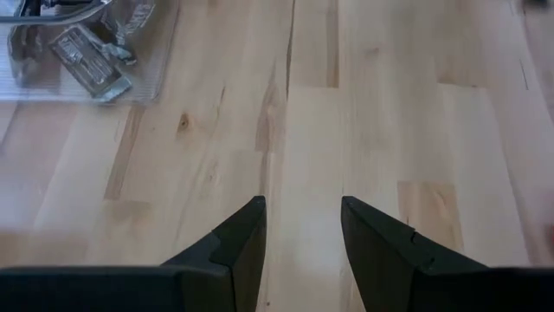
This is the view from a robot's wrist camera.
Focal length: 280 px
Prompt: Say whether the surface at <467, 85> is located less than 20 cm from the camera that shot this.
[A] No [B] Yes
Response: [A] No

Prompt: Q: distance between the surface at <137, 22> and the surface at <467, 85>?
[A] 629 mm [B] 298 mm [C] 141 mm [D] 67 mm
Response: [B] 298 mm

